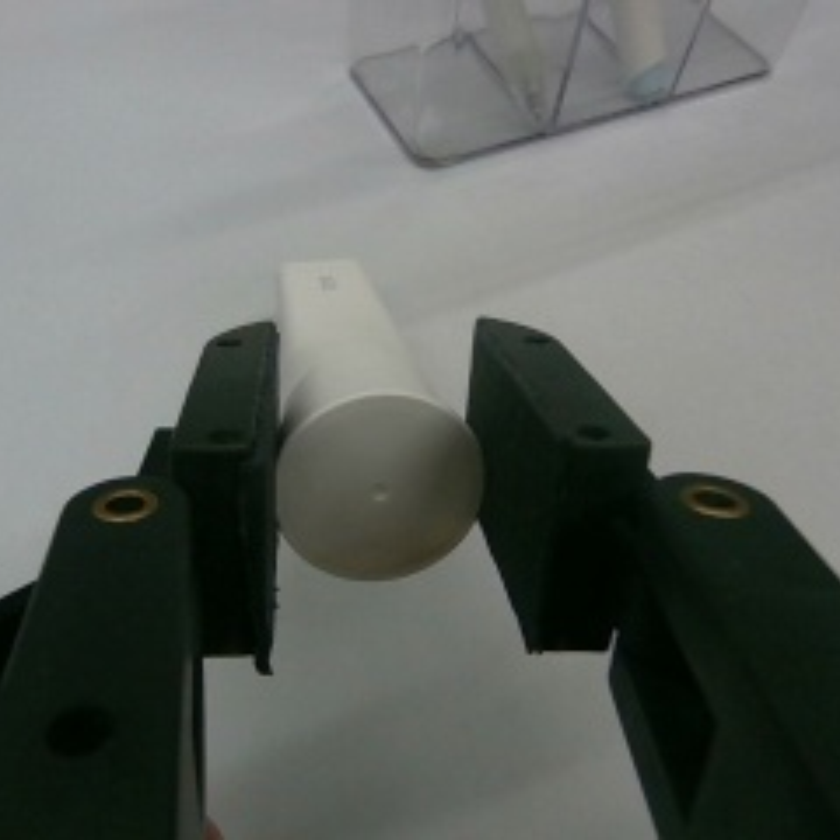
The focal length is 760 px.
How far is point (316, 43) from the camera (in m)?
0.261
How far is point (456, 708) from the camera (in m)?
0.142
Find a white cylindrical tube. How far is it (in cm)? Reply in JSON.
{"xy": [379, 456], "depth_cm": 9.5}
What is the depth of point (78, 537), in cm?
7.1
